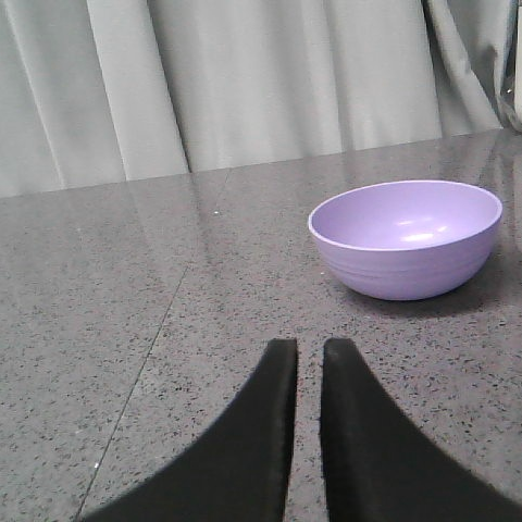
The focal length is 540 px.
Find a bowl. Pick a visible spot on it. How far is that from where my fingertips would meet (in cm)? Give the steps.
Where the fingertips would meet: pixel (311, 378), depth ≈ 12.0 cm
Bowl: pixel (397, 239), depth ≈ 42.9 cm
Ahead = object depth - fingertip depth = 42.9 - 12.0 = 30.9 cm
Right of the fingertips ≈ 6.9 cm
Down from the fingertips ≈ -3.3 cm
Straight-line distance = √(ahead² + right² + down²) = √(30.9² + 6.9² + (-3.3)²) = 31.8 cm
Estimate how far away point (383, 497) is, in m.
0.070
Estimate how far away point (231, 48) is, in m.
0.760
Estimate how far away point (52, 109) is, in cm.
76.7
